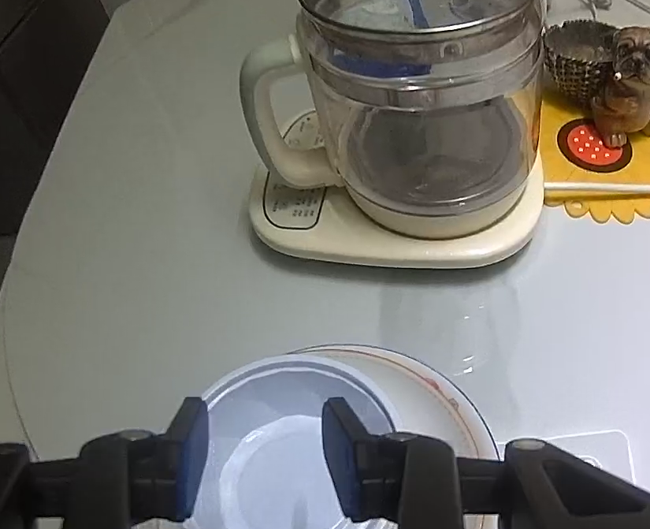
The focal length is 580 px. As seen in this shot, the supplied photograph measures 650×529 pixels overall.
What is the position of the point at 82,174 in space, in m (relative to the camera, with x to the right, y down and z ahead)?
(-0.269, -0.101, 0.605)

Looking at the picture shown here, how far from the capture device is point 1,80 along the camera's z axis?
3.965 ft

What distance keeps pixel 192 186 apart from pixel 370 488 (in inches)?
19.33

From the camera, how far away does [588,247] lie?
16.65 inches

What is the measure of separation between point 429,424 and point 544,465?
0.246 meters

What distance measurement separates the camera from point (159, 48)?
2.485 feet

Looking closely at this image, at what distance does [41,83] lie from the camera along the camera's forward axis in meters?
1.353

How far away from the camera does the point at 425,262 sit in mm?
405

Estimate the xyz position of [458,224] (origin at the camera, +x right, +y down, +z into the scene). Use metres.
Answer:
(0.092, -0.028, 0.395)

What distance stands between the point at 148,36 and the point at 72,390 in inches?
22.56

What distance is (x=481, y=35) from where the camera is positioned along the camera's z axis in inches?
11.16

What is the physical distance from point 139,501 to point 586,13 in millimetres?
706

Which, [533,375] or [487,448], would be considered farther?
[533,375]

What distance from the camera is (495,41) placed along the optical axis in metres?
0.289

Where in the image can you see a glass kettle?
(418, 84)

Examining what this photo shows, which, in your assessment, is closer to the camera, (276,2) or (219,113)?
(219,113)

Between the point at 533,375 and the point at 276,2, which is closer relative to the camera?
the point at 533,375

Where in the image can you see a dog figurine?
(631,84)

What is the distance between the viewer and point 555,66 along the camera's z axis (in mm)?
481
